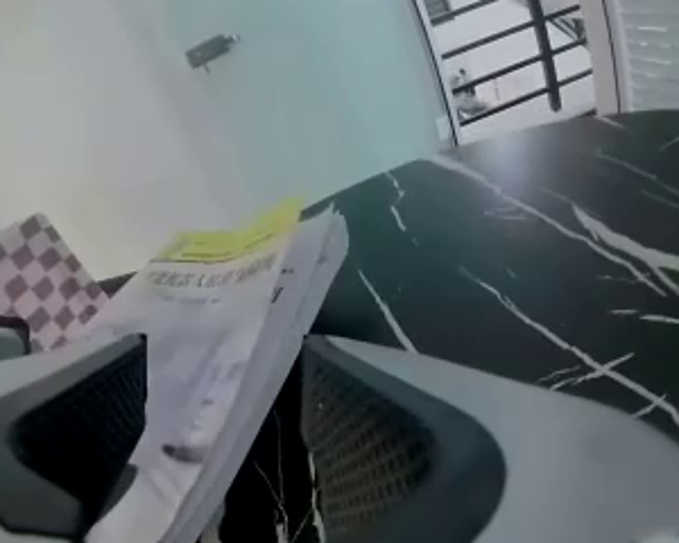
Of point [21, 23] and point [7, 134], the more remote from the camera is point [7, 134].
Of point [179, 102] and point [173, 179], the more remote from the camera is point [173, 179].
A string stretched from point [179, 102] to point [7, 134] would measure 1.07 m.
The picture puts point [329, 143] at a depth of 1.40 m.
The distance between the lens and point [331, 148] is 1.41 m.
